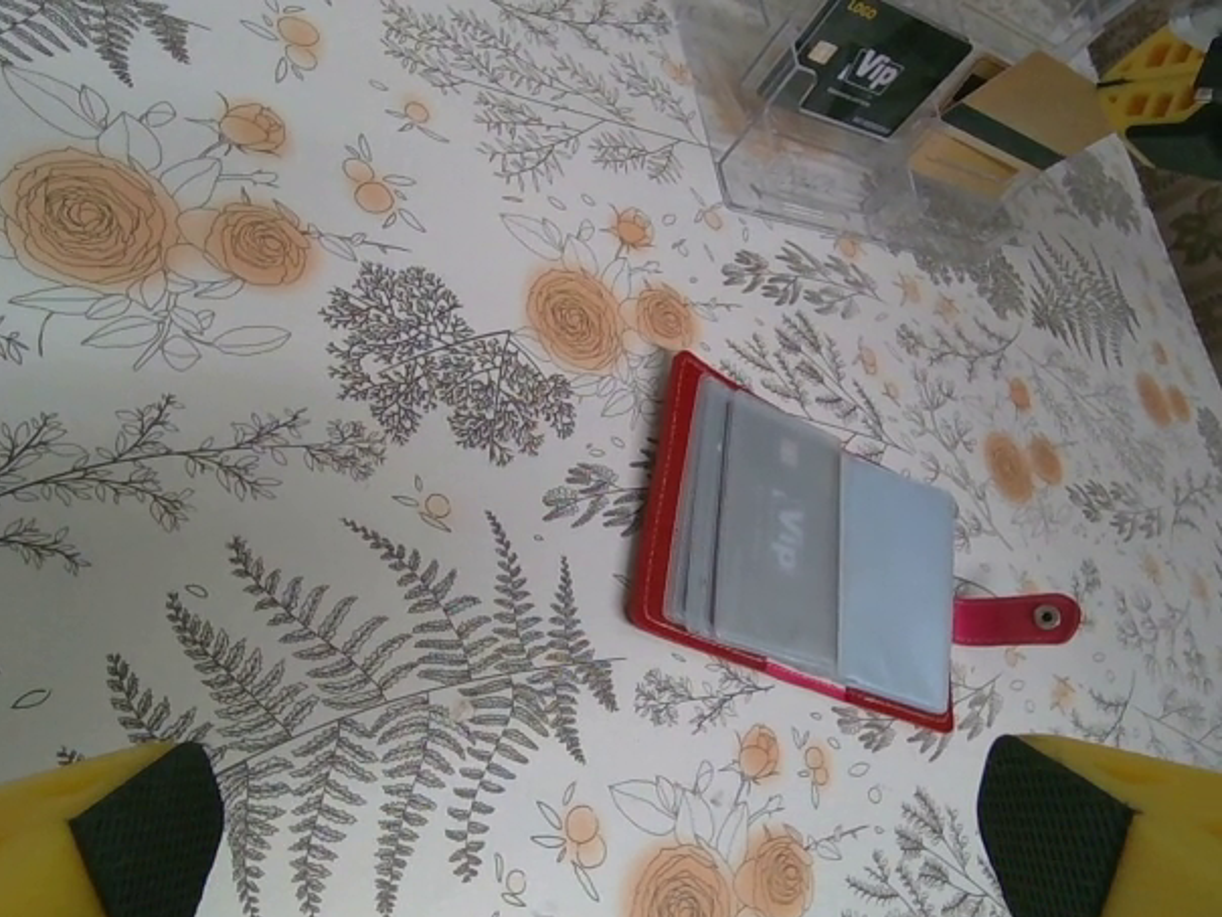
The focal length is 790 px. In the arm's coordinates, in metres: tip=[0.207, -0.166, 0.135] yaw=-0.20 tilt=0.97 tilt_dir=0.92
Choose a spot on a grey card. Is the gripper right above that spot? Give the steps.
Grey card: at (777, 527)
Going straight down, the gripper lands at: (322, 793)
Error right in the image: about 0.149 m
Error up in the image: about 0.090 m
Image right, in the arm's axes = (cos(yaw), sin(yaw)) = (cos(-0.20), sin(-0.20)) = (0.980, -0.199)
Image up, in the arm's axes = (-sin(yaw), cos(yaw)) = (0.199, 0.980)
Move = error right * image right + error up * image up = 0.149 * (0.980, -0.199) + 0.090 * (0.199, 0.980) = (0.164, 0.059) m
New position = tip + move = (0.207, -0.166) + (0.164, 0.059) = (0.371, -0.107) m
Length of the move = sqrt(0.164^2 + 0.059^2) = 0.174 m
Lined up (within 0.02 m)? 0.174 >= 0.02, so no
